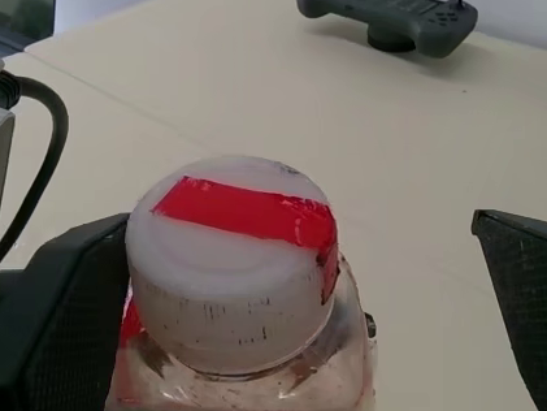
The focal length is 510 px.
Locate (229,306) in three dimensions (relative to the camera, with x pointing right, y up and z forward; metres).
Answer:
(-0.007, -0.016, 0.080)

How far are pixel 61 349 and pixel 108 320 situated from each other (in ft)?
0.05

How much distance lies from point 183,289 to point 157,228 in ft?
0.05

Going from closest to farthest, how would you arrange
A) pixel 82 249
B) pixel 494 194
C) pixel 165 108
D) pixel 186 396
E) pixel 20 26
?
pixel 82 249, pixel 186 396, pixel 494 194, pixel 165 108, pixel 20 26

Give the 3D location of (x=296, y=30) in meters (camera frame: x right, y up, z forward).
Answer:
(0.030, 0.227, 0.654)

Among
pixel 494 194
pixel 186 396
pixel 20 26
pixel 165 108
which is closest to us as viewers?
pixel 186 396

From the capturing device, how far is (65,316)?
6.6 cm

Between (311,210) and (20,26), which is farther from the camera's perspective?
(20,26)

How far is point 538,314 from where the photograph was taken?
0.272ft

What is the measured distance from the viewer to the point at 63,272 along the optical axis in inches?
2.75

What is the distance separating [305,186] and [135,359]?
48mm

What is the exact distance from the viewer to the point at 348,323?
10.5cm

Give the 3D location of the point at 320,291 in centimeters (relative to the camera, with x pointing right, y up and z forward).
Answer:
(0.8, -1.5, 8.8)

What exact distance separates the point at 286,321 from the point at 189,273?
1.8 cm

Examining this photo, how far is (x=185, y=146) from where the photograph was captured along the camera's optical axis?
461mm

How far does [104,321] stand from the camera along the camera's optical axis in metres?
0.08

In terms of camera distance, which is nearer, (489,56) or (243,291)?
(243,291)

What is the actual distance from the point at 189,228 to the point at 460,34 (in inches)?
20.24

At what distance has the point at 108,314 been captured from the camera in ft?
0.27

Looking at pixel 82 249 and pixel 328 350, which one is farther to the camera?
pixel 328 350

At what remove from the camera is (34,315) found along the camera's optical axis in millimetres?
63

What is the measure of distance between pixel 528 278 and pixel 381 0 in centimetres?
55.9

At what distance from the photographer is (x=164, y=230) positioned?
89 mm
